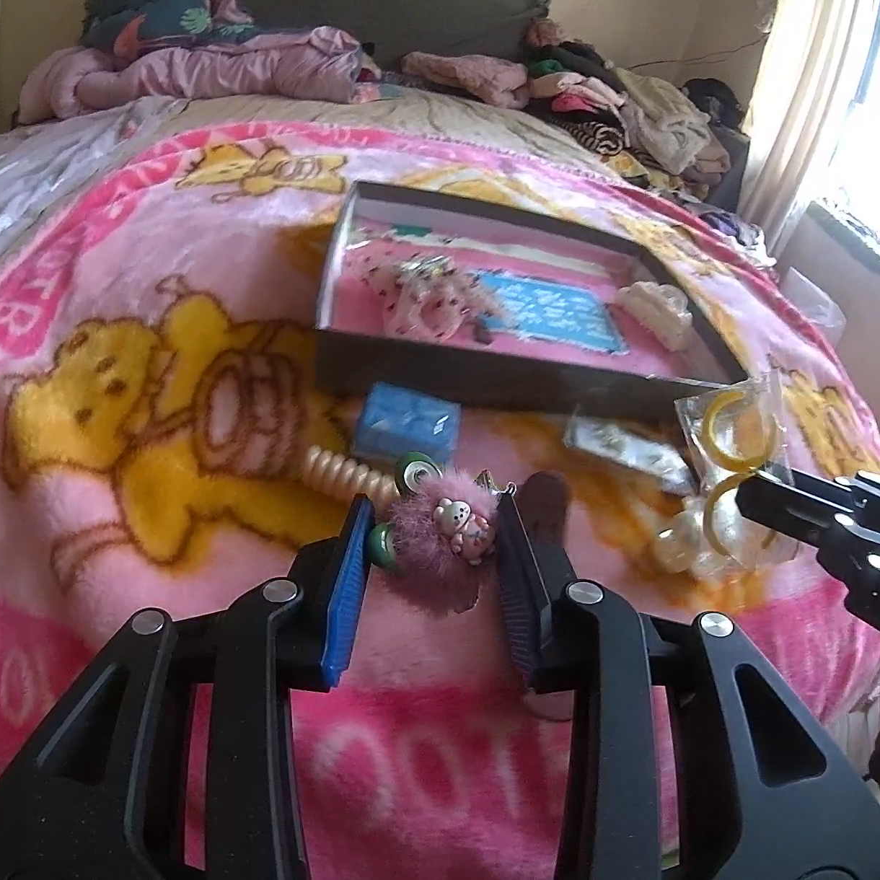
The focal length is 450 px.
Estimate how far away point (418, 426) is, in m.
0.19
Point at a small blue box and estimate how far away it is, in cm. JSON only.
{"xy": [400, 422], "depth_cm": 19.2}
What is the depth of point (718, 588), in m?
0.19
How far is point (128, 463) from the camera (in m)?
0.16
